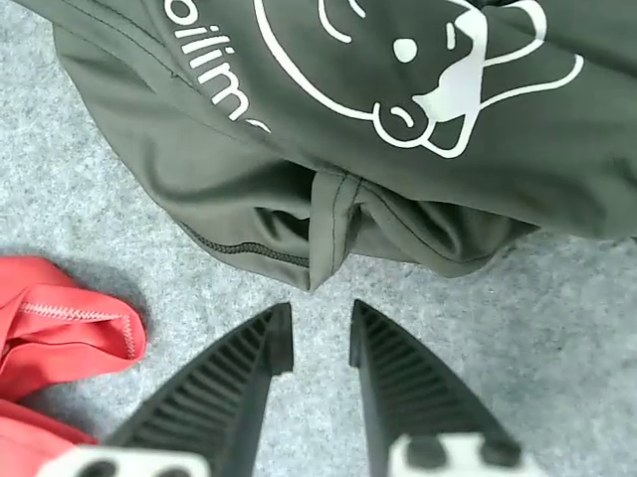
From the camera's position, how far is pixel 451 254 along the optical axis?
0.683 feet

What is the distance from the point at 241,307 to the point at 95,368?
8.4 cm

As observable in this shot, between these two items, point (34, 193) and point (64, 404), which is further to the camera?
point (64, 404)

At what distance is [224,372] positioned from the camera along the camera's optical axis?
0.101m

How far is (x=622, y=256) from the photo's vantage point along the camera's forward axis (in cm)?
22.3

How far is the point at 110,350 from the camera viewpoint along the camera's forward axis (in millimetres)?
239

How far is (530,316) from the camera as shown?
233 mm

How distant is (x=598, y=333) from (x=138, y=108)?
255mm

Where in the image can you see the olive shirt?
[398,169]

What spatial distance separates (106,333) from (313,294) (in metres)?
0.111

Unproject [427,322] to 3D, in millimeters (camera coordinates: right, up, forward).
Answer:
(59, -44, 237)

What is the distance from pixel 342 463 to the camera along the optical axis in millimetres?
260

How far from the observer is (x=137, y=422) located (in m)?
0.084

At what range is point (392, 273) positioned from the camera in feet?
0.763

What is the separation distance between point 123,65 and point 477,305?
0.207 metres

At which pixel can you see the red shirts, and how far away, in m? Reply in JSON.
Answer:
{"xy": [60, 329], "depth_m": 0.230}

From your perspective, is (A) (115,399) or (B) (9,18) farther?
(A) (115,399)

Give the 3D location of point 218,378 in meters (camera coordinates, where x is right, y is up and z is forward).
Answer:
(-0.022, -0.031, 0.099)
